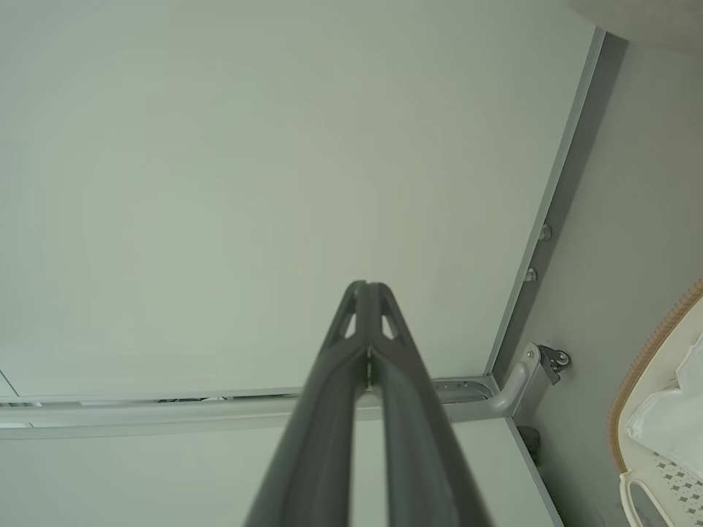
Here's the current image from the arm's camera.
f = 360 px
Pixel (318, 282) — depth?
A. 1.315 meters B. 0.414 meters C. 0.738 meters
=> C.
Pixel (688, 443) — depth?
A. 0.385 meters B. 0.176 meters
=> A.
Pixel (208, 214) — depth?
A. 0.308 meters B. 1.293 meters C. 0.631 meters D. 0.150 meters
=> C.
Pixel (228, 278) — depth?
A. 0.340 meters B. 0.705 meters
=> B.
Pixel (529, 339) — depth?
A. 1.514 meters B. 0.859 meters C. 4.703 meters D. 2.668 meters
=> B.
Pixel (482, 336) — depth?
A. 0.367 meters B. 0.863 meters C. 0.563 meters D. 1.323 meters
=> B.
